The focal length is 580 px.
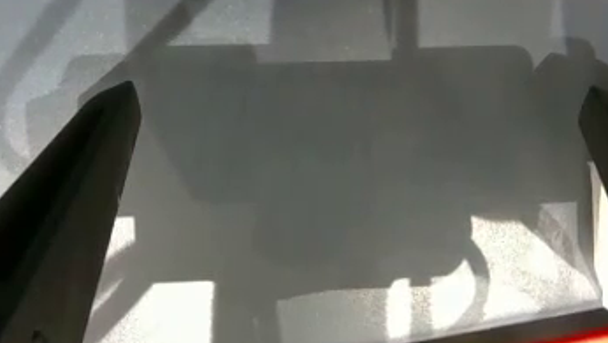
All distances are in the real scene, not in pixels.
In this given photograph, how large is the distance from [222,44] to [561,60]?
7.8 centimetres

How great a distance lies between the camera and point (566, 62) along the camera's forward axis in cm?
13.2

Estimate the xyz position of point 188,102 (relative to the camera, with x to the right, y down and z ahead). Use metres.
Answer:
(-0.025, -0.015, 0.129)

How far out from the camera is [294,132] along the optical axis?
0.133 meters

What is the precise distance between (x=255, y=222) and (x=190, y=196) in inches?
0.64

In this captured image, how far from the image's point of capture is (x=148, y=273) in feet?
0.453

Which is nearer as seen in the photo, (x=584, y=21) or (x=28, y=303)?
(x=28, y=303)

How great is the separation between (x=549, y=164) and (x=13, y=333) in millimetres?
116

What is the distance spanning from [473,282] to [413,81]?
0.052 meters

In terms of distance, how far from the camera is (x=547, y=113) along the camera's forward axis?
134mm

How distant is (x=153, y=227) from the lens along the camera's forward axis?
0.443 ft

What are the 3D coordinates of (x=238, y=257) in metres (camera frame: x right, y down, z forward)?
(-0.015, 0.020, 0.139)

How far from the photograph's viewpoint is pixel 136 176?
0.132 m

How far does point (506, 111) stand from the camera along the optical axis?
134 millimetres

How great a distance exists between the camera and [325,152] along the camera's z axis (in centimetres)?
13.4

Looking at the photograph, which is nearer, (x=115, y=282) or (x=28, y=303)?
(x=28, y=303)

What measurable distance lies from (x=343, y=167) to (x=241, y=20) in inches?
1.60

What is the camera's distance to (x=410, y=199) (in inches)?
5.42

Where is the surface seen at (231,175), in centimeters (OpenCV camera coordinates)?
(-1.6, 0.1, 13.4)

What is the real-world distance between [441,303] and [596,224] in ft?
0.141
